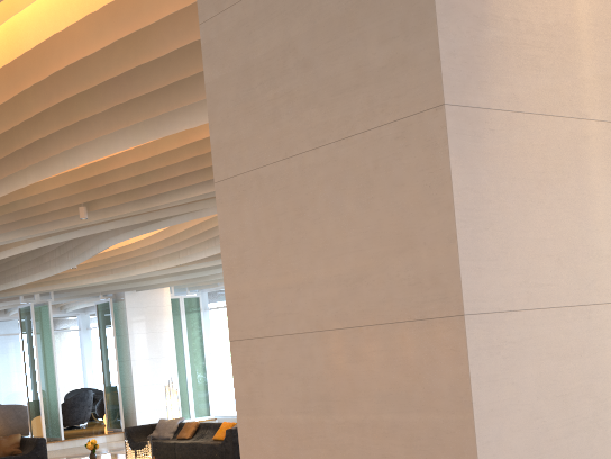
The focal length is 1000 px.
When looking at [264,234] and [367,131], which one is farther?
[264,234]

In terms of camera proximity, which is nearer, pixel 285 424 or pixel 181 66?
pixel 285 424

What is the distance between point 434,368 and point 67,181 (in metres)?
8.58

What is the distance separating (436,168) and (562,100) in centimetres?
61

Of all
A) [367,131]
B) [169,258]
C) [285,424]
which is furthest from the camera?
[169,258]

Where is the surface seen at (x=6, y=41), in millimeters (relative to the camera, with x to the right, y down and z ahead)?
(-2021, -1257, 6918)

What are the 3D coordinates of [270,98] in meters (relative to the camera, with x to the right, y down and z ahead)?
(-0.13, -0.47, 3.69)

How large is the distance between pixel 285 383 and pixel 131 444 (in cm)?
1584

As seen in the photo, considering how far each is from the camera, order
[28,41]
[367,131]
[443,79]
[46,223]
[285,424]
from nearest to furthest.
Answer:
1. [443,79]
2. [367,131]
3. [285,424]
4. [28,41]
5. [46,223]

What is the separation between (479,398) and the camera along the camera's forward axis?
9.61ft

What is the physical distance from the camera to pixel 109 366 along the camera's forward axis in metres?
24.0

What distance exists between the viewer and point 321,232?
11.3 feet

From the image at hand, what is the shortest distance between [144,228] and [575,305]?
10437 millimetres

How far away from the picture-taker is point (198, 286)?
2520cm

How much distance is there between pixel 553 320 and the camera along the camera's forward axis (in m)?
3.19

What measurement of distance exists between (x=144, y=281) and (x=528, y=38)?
19445 millimetres

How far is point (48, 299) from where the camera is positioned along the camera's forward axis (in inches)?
904

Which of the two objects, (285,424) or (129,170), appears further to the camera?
(129,170)

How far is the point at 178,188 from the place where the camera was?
34.5 feet

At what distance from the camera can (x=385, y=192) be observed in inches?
126

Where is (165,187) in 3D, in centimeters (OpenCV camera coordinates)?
(-148, -44, 1063)

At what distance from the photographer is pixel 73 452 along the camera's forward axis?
69.4ft

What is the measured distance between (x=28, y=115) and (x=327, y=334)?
497cm
